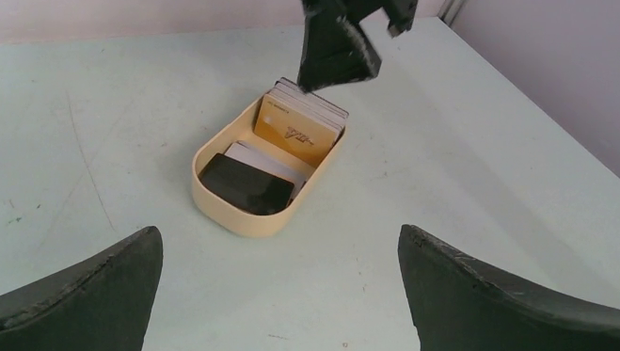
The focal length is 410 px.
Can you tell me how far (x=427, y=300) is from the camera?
12.2 centimetres

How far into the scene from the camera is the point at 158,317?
12.06 inches

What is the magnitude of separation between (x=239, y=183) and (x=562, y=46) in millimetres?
605

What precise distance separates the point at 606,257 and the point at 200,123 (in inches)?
19.54

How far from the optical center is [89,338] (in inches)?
3.52

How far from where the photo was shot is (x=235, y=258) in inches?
14.06

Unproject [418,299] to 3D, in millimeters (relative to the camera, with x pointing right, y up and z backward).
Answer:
(34, -39, -129)

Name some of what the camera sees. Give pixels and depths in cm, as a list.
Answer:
- tray (246, 223): 35.5 cm

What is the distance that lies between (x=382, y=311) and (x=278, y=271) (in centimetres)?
10.0

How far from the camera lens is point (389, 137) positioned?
525mm

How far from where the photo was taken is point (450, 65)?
2.261 ft

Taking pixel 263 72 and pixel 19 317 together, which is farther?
pixel 263 72

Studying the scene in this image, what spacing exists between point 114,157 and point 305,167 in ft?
0.643

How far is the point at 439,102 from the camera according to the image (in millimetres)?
611

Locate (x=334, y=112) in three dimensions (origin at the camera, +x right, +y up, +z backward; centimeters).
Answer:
(2.5, 6.6, -43.1)

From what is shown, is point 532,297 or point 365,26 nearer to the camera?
point 532,297

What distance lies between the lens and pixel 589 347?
59 mm

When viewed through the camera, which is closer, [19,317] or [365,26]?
[19,317]
